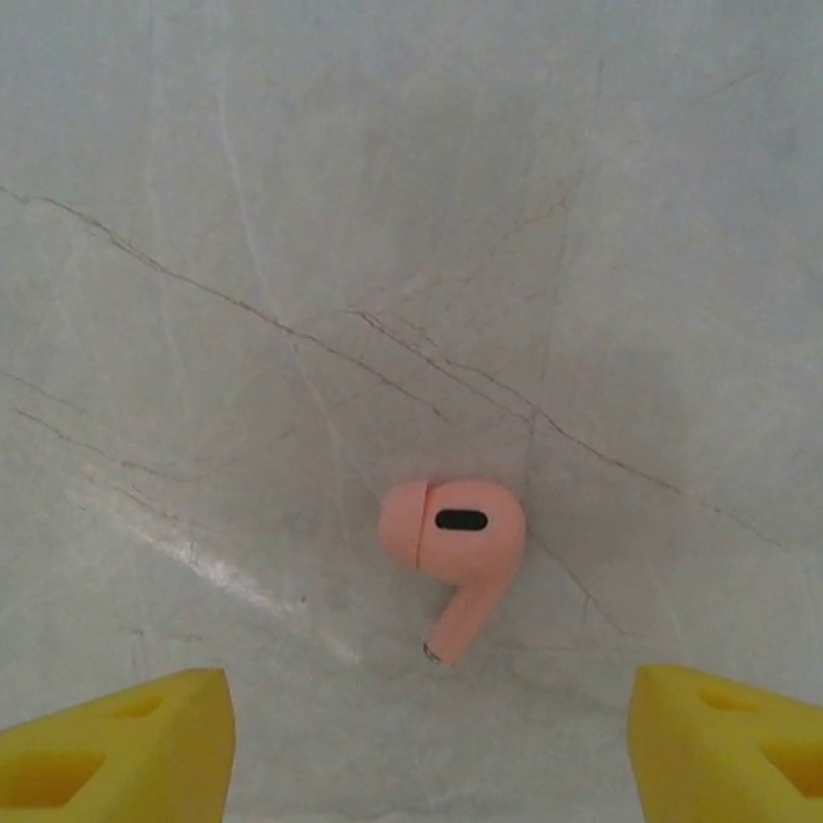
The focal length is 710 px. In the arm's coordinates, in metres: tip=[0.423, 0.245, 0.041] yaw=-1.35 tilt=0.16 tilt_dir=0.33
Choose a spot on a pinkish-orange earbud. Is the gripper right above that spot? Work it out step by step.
Pinkish-orange earbud: pixel (458, 532)
Spot straight below the gripper: (429, 615)
Gap right in the image ≈ 0.004 m
Gap up in the image ≈ 0.020 m
Image right, in the arm's axes = (cos(yaw), sin(yaw)) = (cos(-1.35), sin(-1.35)) = (0.219, -0.976)
Image up, in the arm's axes = (-sin(yaw), cos(yaw)) = (0.976, 0.219)
Move = gap right · image right + gap up · image up = 0.004 · (0.219, -0.976) + 0.020 · (0.976, 0.219) = (0.020, 0.000) m
New position = tip + move = (0.423, 0.245) + (0.020, 0.000) = (0.443, 0.245) m
Length of the move = √(0.020² + 0.000²) = 0.02000 m
Lined up (within 0.02 m)? 0.02000 ≥ 0.02, so no
